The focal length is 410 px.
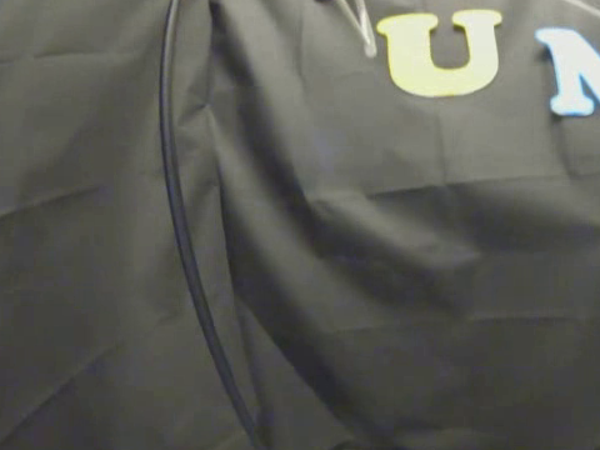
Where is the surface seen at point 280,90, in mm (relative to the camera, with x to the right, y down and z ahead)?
(-73, -398, 1005)

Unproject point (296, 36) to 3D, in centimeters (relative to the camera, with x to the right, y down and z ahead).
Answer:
(-5.5, -59.4, 101.4)

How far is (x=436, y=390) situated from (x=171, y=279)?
720 millimetres

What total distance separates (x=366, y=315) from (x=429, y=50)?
0.78m

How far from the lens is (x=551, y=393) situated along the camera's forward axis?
0.78 meters

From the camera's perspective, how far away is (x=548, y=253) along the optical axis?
0.77 m

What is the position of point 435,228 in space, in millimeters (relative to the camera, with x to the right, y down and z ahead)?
(302, 4, 862)

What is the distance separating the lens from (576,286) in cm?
74.7

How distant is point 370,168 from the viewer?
917mm

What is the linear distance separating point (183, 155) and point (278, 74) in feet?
1.10

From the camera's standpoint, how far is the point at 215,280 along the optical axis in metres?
0.95

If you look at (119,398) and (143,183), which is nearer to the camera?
(119,398)

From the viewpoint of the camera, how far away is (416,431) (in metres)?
0.92

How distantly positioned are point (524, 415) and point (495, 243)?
21.46 inches

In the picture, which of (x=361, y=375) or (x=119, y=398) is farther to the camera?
(x=361, y=375)

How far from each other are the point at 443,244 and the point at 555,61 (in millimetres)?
619

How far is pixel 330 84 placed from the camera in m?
0.97

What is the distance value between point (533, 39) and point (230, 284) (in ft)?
3.42

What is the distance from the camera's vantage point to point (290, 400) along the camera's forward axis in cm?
97.7

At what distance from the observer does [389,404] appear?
0.93m
